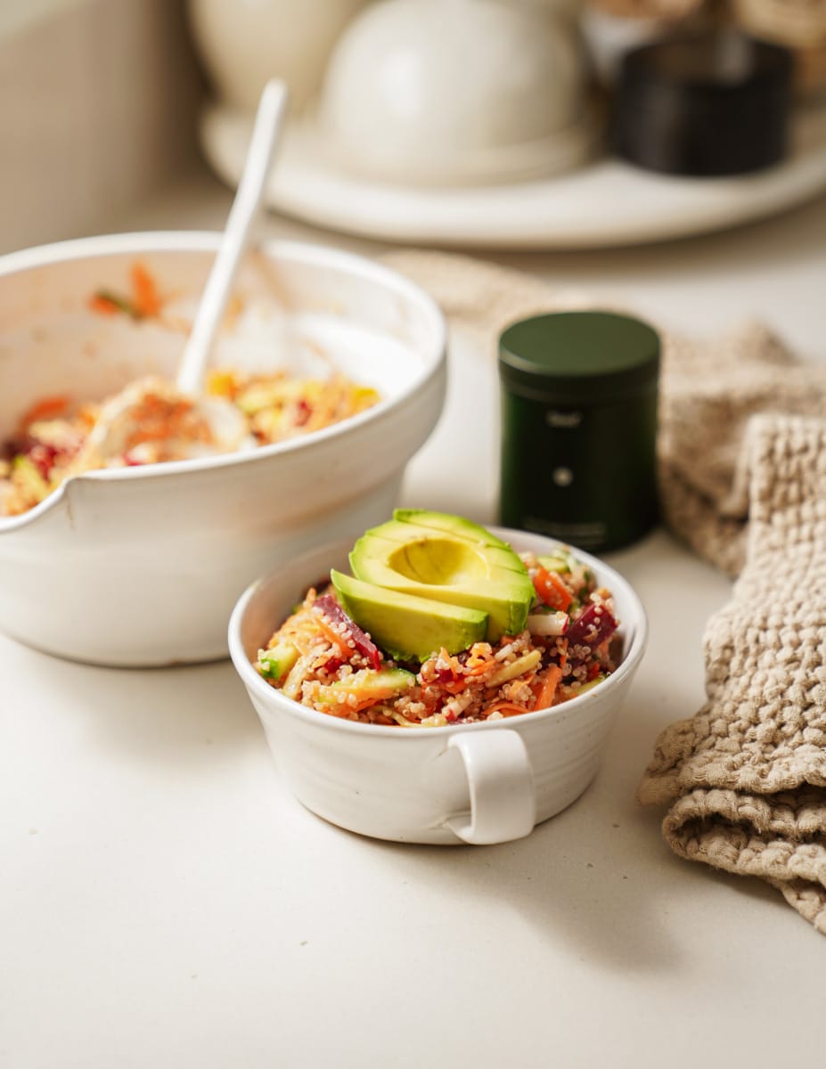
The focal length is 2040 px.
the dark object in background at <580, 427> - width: 0.059 m
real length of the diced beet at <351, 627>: 0.030 m
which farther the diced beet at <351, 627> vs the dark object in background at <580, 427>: the dark object in background
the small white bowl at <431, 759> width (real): 0.108 m
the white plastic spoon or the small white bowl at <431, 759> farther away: the white plastic spoon
